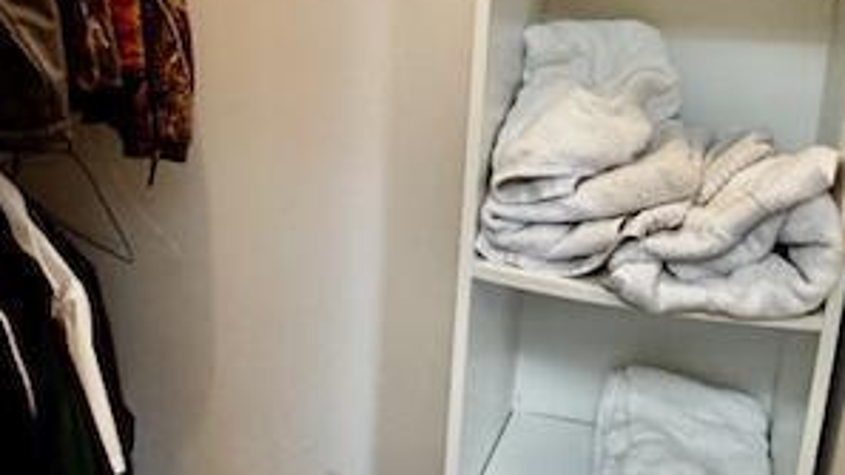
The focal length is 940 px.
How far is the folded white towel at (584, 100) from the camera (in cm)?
113.2
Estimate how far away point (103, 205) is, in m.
1.663
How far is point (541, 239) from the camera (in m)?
1.071
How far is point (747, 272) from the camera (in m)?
1.013
